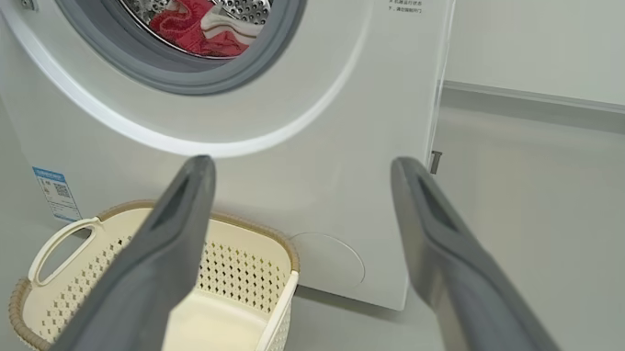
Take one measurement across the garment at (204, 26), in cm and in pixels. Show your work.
Real span ~ 6.2 cm
Edge pixels: (192, 52), (215, 6)
Apparent span = sqrt((215 - 192)**2 + (52 - 6)**2) = 51 px
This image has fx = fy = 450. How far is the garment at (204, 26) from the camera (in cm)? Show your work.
Depth = focal length * real span / apparent span = 450 * 6.2 / 51 = 54.7 cm
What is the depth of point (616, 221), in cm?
72.9
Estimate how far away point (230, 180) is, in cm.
53.8
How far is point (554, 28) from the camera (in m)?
0.855
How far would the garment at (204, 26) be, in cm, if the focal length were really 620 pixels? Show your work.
Depth = focal length * real span / apparent span = 620 * 6.2 / 51 = 75.4 cm
